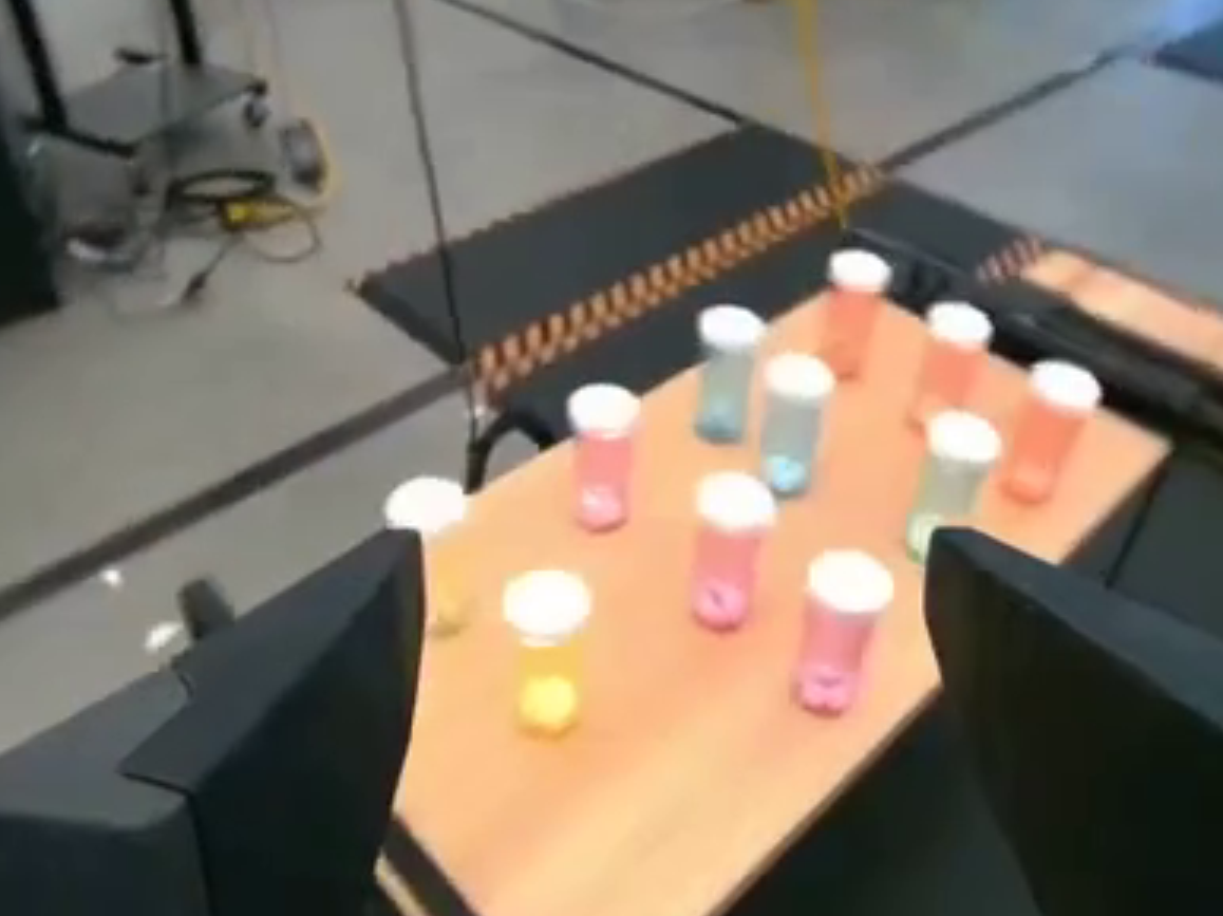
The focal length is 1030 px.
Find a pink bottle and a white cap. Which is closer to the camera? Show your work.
Pink bottle: pixel (733, 502), depth ≈ 37.1 cm
White cap: pixel (549, 591), depth ≈ 33.7 cm
Depths: 33.7 < 37.1
Closer to the camera: white cap
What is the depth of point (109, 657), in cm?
163.9
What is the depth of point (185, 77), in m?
3.083
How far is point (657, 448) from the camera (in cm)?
48.9
